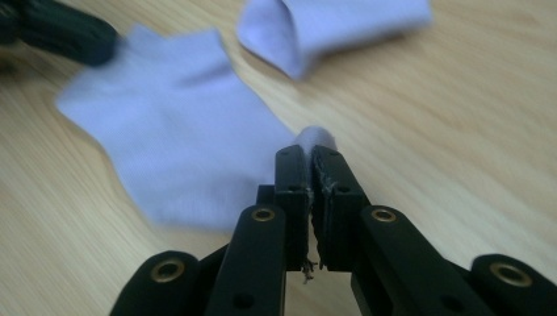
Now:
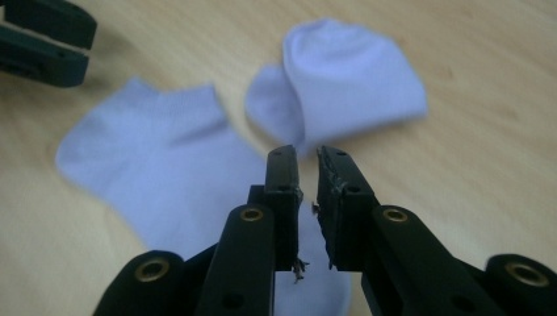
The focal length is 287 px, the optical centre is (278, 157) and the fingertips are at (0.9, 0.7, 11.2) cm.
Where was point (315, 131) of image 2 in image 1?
[310, 43]
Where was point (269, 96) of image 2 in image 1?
[262, 23]
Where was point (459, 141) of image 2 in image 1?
[470, 51]
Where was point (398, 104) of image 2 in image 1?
[398, 9]
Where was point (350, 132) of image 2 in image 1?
[346, 39]
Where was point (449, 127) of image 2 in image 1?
[459, 38]
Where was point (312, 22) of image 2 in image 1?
out of view
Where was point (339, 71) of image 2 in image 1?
out of view
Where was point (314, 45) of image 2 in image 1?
out of view
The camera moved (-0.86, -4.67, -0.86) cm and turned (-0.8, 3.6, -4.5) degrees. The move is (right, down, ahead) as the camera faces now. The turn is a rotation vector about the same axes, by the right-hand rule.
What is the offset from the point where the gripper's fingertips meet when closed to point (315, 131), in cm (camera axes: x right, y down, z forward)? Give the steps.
In image 1: (310, 43)
Lens distortion: small
Without the rotation = (310, 43) rotated by (0.8, -3.6, 4.5) degrees = (301, 41)
Shift in y = 41 - 131 = -90 px
Pixels from centre = 41 - 157 = -116 px
Depth = (focal length · move down - pixels from centre · move ahead) / shift = (287 · (-4.67) - (-116) · (-0.86)) / (-90) = (-1340.29 - 99.76) / (-90) = -1440.05 / (-90) = 16.0 cm
Right of the camera = (x - centre x) · depth / focal length = (315 - 278) · 16.0 / 287 = 2.1 cm
Down from the camera = (y - centre y) · depth / focal length = (131 - 157) · 16.0 / 287 = -1.4 cm
Offset = (right, down, depth) - fingertips = (2.1, -1.4, 16.0) - (0.9, 0.7, 11.2) = (1.2, -2.1, 4.8) cm
Would closing now pinch that exact spot? no
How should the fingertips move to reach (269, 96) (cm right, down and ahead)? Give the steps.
In image 1: (262, 23)
Lens distortion: small
Without the rotation = (262, 23) rotated by (0.8, -3.6, 4.5) degrees = (255, 16)
Shift in y = 16 - 96 = -80 px
Pixels from centre = 16 - 157 = -141 px
Depth = (focal length · move down - pixels from centre · move ahead) / shift = (287 · (-4.67) - (-141) · (-0.86)) / (-80) = (-1340.29 - 121.26) / (-80) = -1461.55 / (-80) = 18.3 cm
Right of the camera = (x - centre x) · depth / focal length = (269 - 278) · 18.3 / 287 = -0.6 cm
Down from the camera = (y - centre y) · depth / focal length = (96 - 157) · 18.3 / 287 = -3.9 cm
Offset = (right, down, depth) - fingertips = (-0.6, -3.9, 18.3) - (0.9, 0.7, 11.2) = (-1.5, -4.6, 7.1) cm
Would closing now pinch that exact spot? no
